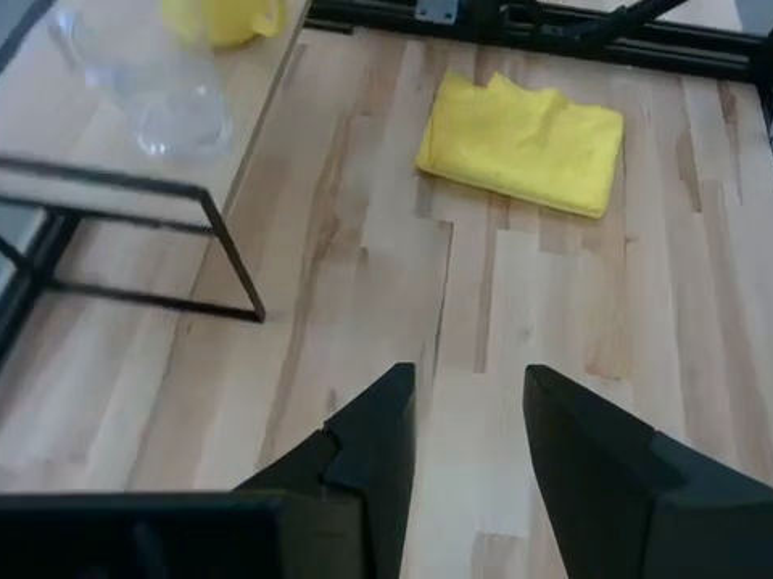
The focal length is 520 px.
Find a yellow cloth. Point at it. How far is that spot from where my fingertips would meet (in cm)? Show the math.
Where the fingertips would meet: at (473, 386), depth ≈ 11.0 cm
Yellow cloth: at (525, 143), depth ≈ 63.6 cm
Ahead = object depth - fingertip depth = 63.6 - 11.0 = 52.6 cm
Right of the fingertips ≈ 11.2 cm
Down from the fingertips ≈ -20.4 cm
Distance = √(ahead² + right² + down²) = √(52.6² + 11.2² + (-20.4)²) = 57.5 cm
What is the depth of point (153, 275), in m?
0.502
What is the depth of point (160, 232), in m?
0.528
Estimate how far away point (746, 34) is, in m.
0.741
